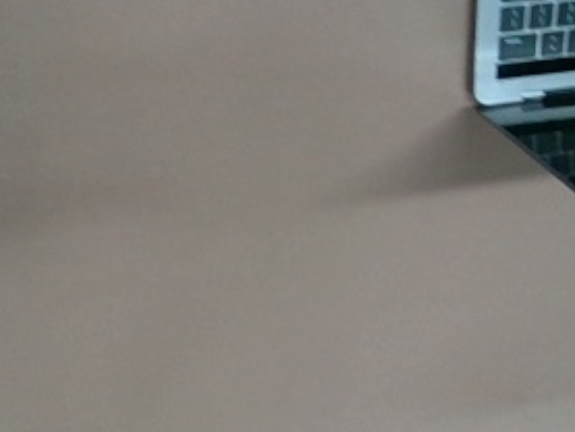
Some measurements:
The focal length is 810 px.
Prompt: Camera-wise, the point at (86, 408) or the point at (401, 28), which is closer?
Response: In this photo, of the point at (86, 408) and the point at (401, 28), the one closer to the camera is the point at (401, 28).

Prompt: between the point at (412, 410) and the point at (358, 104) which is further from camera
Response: Of the point at (412, 410) and the point at (358, 104), the one farther from the camera is the point at (412, 410).

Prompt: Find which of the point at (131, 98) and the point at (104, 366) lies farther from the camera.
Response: Checking the point at (131, 98) against the point at (104, 366), the farther from the camera turns out to be the point at (104, 366).

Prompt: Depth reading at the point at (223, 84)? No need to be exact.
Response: The z-distance from the camera to the point at (223, 84) is 19 in.

